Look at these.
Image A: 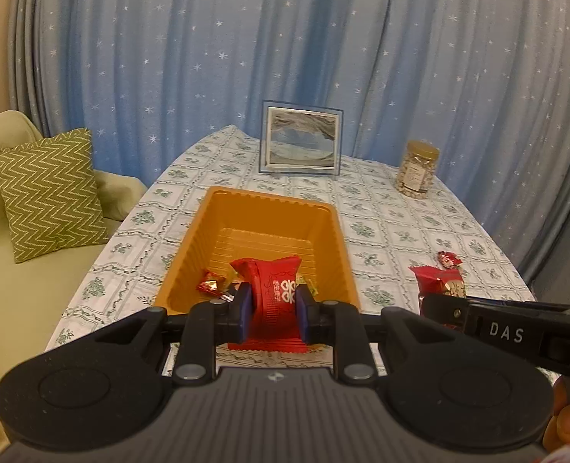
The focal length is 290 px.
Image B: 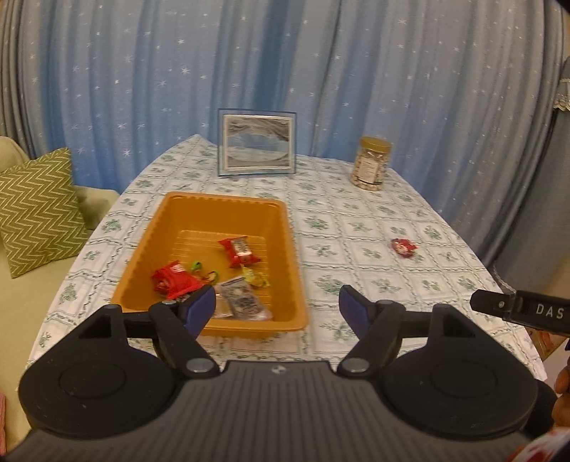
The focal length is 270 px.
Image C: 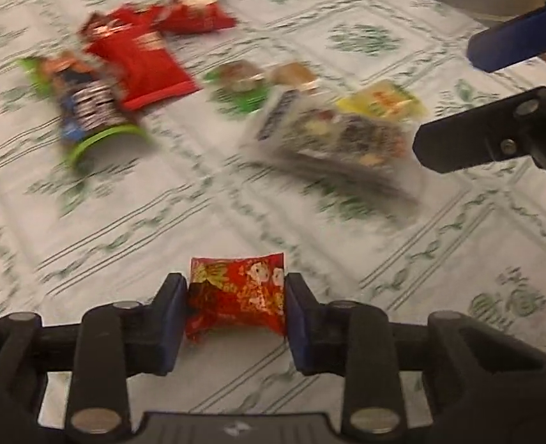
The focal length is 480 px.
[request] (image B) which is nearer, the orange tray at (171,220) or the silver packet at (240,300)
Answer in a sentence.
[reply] Of the orange tray at (171,220) and the silver packet at (240,300), the lower depth value goes to the silver packet.
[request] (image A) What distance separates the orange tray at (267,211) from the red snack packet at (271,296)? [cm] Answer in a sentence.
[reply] A straight line from the orange tray at (267,211) to the red snack packet at (271,296) would be 34.0 centimetres long.
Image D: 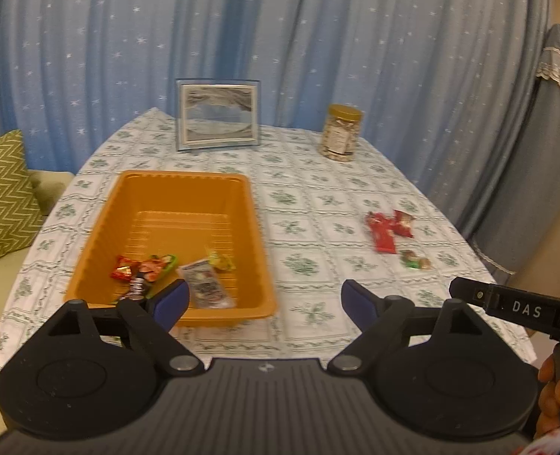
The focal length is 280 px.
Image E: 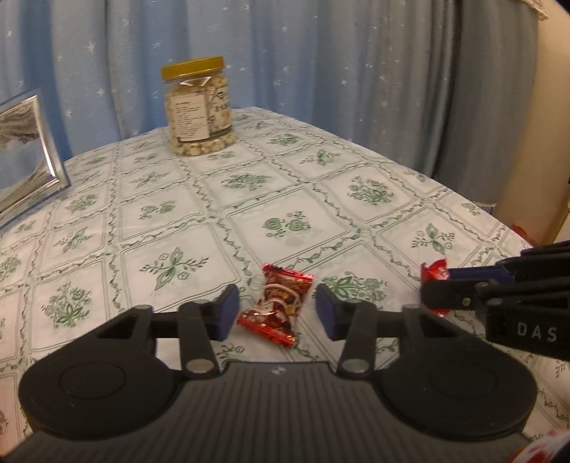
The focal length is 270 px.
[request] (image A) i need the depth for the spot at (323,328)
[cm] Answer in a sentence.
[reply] The camera's distance to the spot at (323,328) comes out to 9.8 centimetres.
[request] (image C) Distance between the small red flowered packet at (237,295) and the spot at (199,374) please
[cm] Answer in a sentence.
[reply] The estimated distance from the spot at (199,374) to the small red flowered packet at (237,295) is 3.8 centimetres.
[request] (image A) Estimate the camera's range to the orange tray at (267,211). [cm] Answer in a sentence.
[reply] In camera coordinates, the orange tray at (267,211) has a depth of 47.8 centimetres.
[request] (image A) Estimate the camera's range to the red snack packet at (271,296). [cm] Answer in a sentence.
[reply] The distance between the lens and the red snack packet at (271,296) is 14.5 centimetres.
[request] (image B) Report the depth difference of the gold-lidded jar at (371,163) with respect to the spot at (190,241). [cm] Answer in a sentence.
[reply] The depth of the gold-lidded jar at (371,163) minus the depth of the spot at (190,241) comes out to 25.6 centimetres.
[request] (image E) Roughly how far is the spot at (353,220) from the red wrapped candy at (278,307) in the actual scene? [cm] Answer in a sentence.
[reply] Between the spot at (353,220) and the red wrapped candy at (278,307), the distance is 11.9 centimetres.
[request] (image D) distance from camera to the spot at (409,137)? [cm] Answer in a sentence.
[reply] The image puts the spot at (409,137) at a depth of 106.1 centimetres.
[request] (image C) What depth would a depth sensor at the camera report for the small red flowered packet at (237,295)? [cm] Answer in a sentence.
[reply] The small red flowered packet at (237,295) has a depth from the camera of 14.8 centimetres.
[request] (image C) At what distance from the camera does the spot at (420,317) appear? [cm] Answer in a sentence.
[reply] Relative to the camera, the spot at (420,317) sits at a depth of 18.0 centimetres.
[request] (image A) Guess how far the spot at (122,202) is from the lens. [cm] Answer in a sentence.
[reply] The range from the camera to the spot at (122,202) is 92.9 centimetres.
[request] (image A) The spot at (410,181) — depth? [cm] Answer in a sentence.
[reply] Seen from the camera, the spot at (410,181) lies at a depth of 71.5 centimetres.
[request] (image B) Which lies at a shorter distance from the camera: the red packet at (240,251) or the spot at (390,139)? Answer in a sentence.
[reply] When the red packet at (240,251) and the spot at (390,139) are compared by distance to the camera, the closer is the red packet at (240,251).
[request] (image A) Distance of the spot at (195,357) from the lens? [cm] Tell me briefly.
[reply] The spot at (195,357) sits 6.6 centimetres from the camera.
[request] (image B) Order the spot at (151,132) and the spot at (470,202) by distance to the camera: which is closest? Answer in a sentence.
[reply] Weighing the spot at (151,132) against the spot at (470,202) for camera distance, the nearer is the spot at (151,132).
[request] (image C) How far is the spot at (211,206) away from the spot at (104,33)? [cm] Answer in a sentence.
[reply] The Euclidean distance from the spot at (211,206) to the spot at (104,33) measures 15.0 centimetres.
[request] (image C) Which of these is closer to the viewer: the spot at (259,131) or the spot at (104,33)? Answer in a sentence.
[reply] Looking at the spot at (259,131) and the spot at (104,33), the camera sits closer to the spot at (259,131).
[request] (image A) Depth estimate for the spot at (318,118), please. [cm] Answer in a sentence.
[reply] Seen from the camera, the spot at (318,118) lies at a depth of 67.5 centimetres.
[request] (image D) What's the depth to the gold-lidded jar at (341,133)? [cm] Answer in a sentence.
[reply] From where the picture was taken, the gold-lidded jar at (341,133) is about 69.4 centimetres away.
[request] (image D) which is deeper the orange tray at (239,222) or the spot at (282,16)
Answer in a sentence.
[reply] Comparing the spot at (282,16) and the orange tray at (239,222), the more distant object is the spot at (282,16).
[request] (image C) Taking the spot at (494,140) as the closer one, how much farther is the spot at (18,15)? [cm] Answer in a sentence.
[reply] The range offset of the spot at (18,15) beyond the spot at (494,140) is 18.0 centimetres.
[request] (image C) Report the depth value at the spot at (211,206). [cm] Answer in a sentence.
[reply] The image puts the spot at (211,206) at a depth of 21.0 centimetres.
